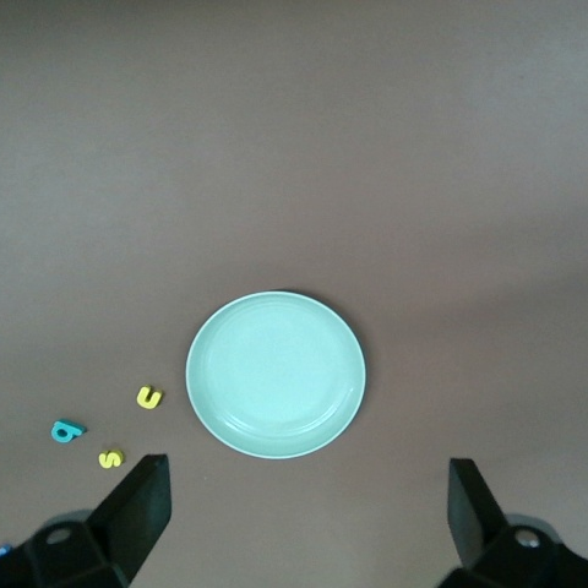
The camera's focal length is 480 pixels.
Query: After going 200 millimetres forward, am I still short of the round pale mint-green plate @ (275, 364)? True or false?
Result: true
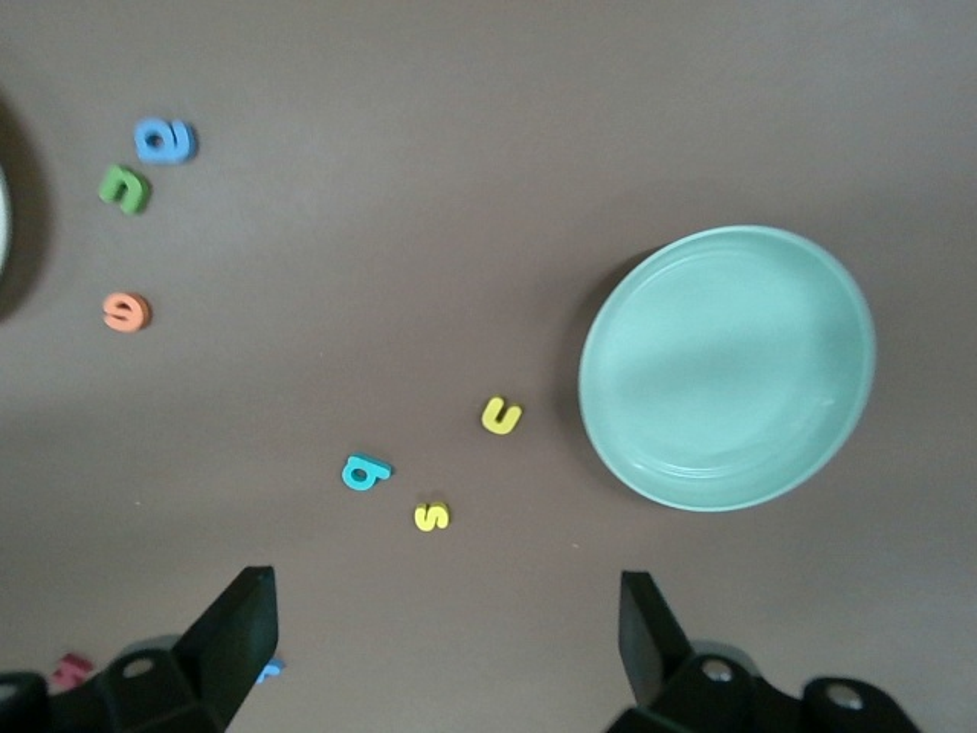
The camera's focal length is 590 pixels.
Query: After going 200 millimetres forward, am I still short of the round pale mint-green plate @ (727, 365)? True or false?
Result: true
